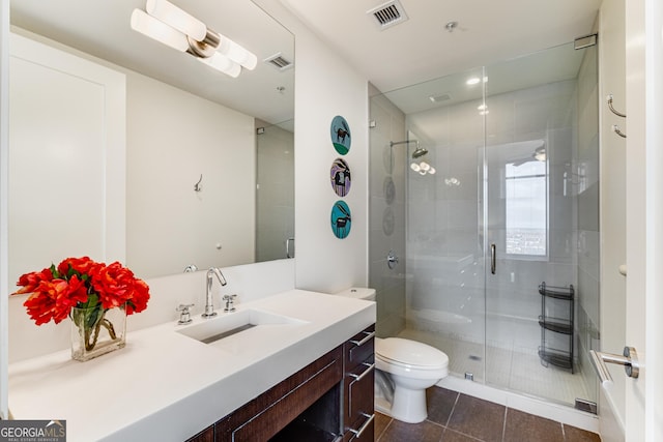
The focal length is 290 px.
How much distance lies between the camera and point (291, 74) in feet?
5.80

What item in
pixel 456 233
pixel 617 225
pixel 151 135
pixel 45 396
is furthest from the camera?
pixel 456 233

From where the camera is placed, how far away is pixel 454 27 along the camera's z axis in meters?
1.89

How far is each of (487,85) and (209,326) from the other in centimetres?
290

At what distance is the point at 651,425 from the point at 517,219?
8.04 ft

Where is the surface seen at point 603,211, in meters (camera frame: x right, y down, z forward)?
(1.63, -0.06, 1.71)

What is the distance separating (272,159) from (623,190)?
1753mm

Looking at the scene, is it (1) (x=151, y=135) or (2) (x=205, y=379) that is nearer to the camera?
(2) (x=205, y=379)

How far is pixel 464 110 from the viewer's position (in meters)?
2.80

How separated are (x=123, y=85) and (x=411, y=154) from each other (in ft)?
8.56

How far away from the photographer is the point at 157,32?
3.77ft

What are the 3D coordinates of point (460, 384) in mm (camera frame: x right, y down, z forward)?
(1019, 1293, 2252)

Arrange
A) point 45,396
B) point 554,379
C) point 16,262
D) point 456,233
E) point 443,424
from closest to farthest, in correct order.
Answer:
point 45,396 → point 16,262 → point 443,424 → point 554,379 → point 456,233

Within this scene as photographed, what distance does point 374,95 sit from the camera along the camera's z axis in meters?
2.77

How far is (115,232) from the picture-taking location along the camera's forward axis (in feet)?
3.39

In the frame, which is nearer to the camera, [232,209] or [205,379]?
[205,379]

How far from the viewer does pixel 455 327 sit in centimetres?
284

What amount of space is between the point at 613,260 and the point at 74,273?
2.33m

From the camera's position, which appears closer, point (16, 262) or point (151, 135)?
point (16, 262)

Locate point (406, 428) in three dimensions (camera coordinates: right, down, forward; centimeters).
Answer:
(48, 134, 184)

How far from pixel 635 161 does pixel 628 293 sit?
12.0 inches

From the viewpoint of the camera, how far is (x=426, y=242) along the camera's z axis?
10.0 ft

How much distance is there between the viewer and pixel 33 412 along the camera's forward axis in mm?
611
